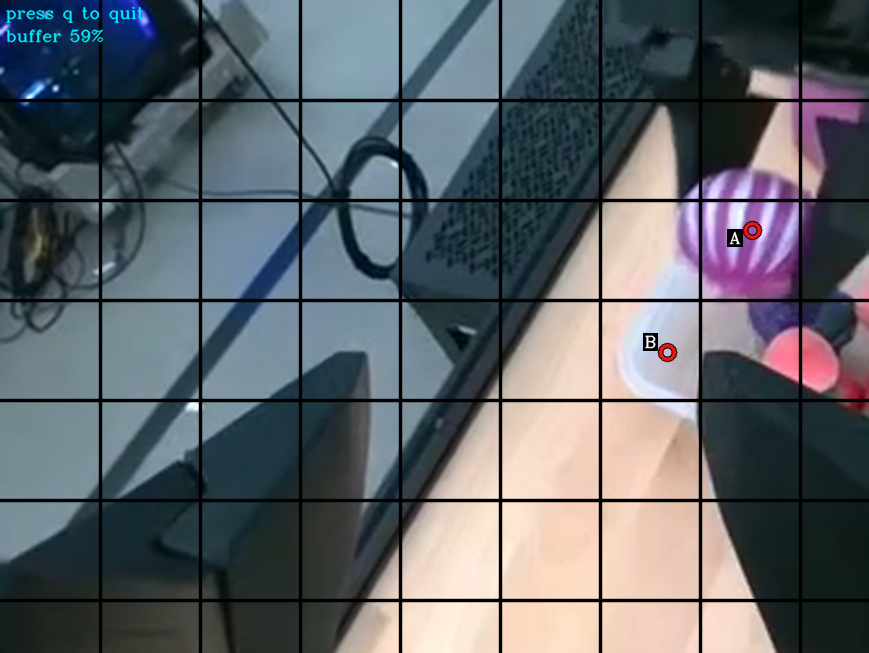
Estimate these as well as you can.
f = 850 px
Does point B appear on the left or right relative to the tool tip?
Right.
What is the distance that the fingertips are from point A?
8.2 inches.
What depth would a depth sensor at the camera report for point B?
18.0 inches.
